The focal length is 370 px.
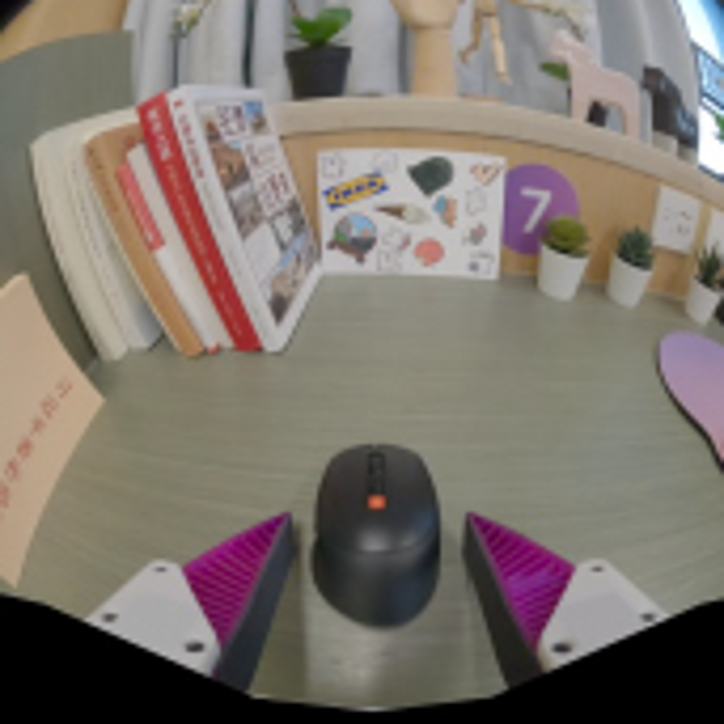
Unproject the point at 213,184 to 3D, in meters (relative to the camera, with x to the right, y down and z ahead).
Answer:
(-0.109, -0.131, 0.234)

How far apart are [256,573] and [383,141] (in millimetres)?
404

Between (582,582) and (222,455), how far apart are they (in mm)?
233

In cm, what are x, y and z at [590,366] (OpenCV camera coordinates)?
(21.0, 0.2, 29.6)

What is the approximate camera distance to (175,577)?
0.088 m

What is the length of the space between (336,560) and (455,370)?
0.193 m

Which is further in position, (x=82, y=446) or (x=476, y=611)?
(x=82, y=446)

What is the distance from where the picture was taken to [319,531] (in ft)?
0.536

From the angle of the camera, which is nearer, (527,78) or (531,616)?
(531,616)

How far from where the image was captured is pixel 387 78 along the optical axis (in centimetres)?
50.6

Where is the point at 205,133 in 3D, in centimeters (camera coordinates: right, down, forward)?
(-11.8, -17.2, 22.0)

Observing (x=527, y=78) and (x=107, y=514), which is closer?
(x=107, y=514)

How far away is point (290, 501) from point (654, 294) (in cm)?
54.4

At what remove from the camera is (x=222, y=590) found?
0.302ft

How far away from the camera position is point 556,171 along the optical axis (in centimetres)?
34.4

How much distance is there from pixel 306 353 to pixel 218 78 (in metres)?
0.562

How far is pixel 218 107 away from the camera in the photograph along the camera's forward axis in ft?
0.765

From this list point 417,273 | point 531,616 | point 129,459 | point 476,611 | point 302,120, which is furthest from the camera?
point 417,273

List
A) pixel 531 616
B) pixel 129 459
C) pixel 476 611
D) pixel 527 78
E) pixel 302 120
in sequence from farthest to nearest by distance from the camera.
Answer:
pixel 527 78
pixel 302 120
pixel 129 459
pixel 476 611
pixel 531 616

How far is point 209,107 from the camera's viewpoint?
0.221 m

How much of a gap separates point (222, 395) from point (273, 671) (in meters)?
0.216

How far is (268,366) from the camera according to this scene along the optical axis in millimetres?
318

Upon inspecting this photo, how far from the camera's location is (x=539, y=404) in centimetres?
26.5
